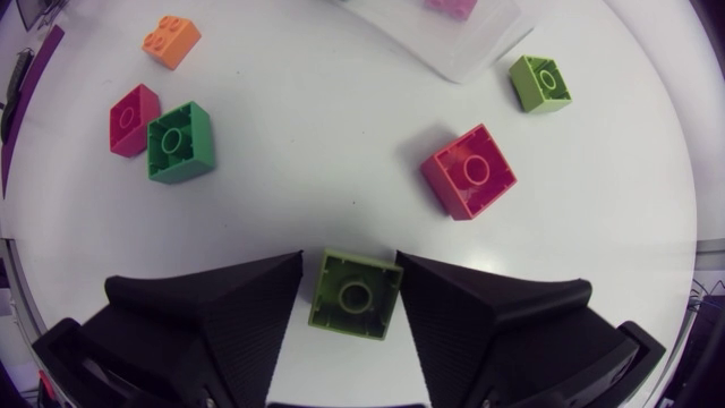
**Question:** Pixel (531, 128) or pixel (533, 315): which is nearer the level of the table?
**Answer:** It's pixel (531, 128).

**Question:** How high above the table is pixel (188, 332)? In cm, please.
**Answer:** It's 7.3 cm up.

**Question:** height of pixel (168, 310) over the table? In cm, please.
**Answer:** It's 7.3 cm up.

